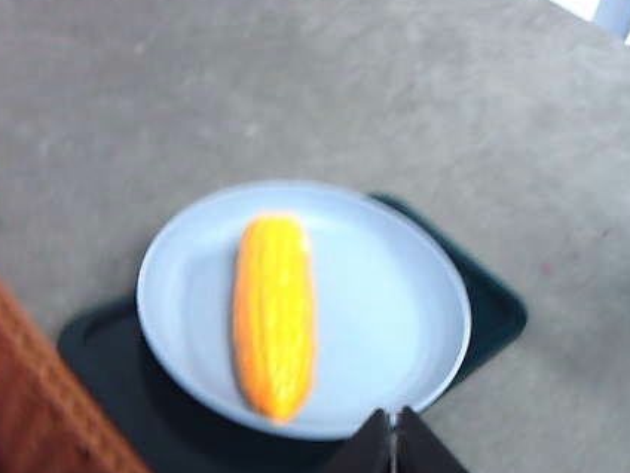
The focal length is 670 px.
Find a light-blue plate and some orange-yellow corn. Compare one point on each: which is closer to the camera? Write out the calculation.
Light-blue plate: pixel (385, 307), depth ~ 45.4 cm
Orange-yellow corn: pixel (275, 313), depth ~ 38.0 cm
Compare the depths: 38.0 < 45.4
Answer: orange-yellow corn
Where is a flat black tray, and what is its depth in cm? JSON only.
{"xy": [131, 384], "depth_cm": 37.1}
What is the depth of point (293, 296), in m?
0.391
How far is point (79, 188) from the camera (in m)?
0.475
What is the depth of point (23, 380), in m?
0.299
